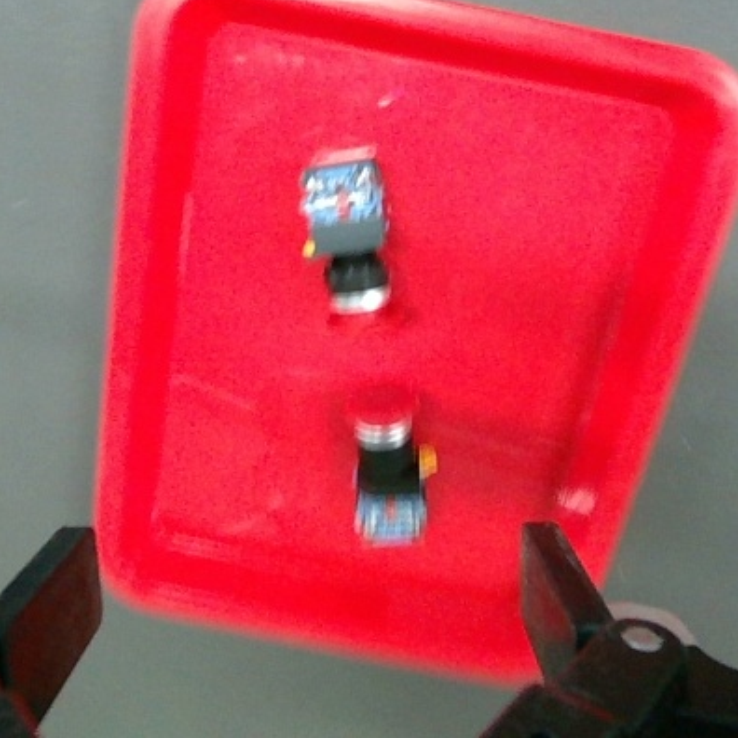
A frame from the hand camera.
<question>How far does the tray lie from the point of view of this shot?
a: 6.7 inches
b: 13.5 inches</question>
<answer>b</answer>
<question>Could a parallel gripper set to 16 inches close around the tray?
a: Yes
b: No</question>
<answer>a</answer>
